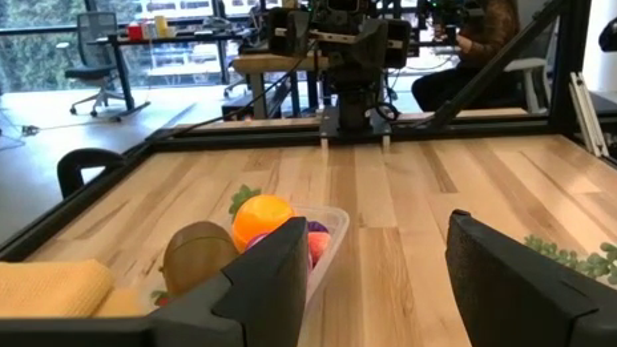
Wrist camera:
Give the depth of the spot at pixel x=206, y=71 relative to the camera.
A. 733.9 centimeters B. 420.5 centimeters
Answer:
B.
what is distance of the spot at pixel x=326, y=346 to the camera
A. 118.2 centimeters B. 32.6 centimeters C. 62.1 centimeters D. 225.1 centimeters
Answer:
B.
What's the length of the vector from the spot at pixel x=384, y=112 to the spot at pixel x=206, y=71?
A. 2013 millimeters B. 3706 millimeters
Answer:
B.
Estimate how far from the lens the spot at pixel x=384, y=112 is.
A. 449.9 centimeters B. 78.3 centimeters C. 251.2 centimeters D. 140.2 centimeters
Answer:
B.
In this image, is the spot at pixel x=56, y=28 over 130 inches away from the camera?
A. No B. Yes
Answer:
B.
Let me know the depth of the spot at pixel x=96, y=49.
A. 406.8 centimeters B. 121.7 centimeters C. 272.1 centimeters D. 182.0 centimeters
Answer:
A.
